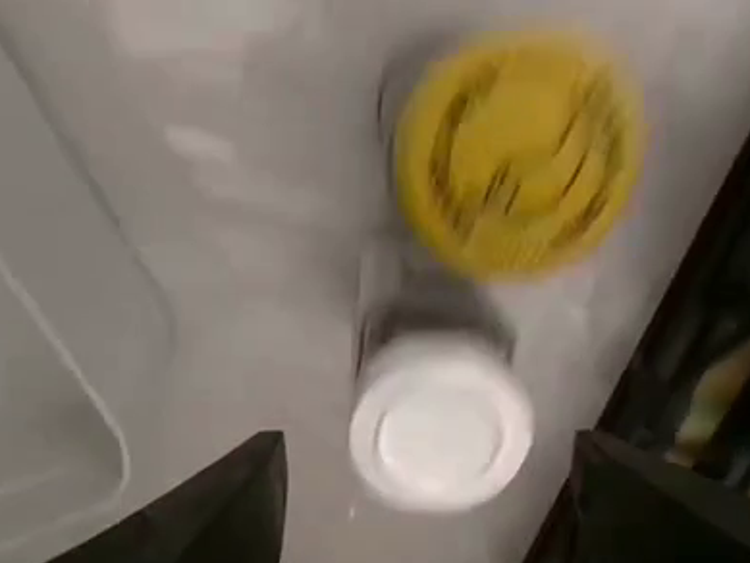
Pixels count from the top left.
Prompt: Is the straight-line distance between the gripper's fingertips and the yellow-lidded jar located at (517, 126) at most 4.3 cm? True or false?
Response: false

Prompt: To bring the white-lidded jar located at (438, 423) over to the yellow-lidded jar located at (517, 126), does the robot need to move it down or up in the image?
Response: up

